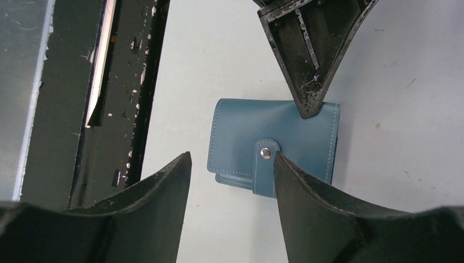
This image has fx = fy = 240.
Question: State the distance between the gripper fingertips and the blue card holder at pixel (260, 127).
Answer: 5.9 cm

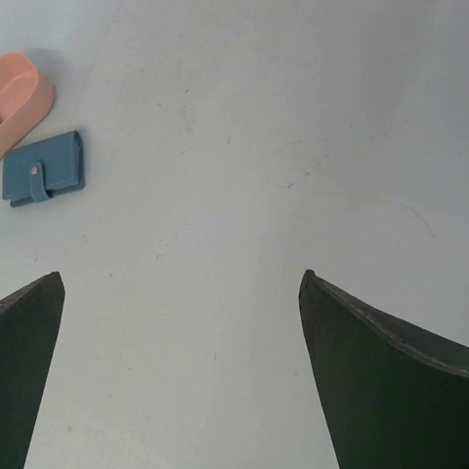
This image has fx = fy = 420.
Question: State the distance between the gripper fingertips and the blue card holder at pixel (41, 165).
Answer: 41.3 cm

